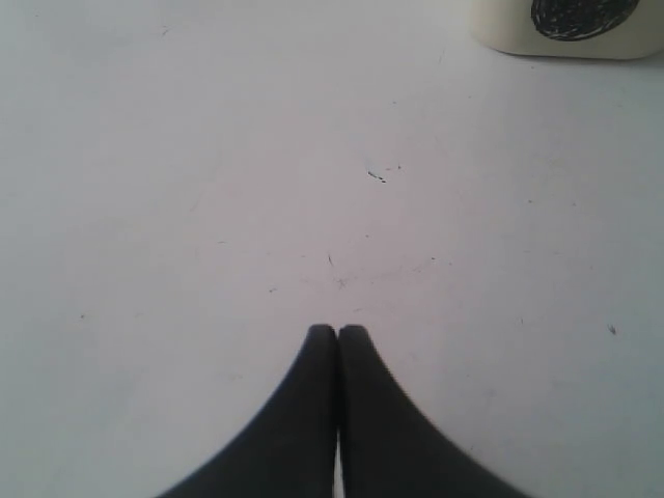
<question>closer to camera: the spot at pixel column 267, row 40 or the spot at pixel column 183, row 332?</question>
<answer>The spot at pixel column 183, row 332.</answer>
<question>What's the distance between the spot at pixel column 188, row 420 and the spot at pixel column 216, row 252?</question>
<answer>Roughly 0.091 meters.</answer>
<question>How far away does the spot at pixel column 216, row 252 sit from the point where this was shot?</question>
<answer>Roughly 0.278 meters.</answer>
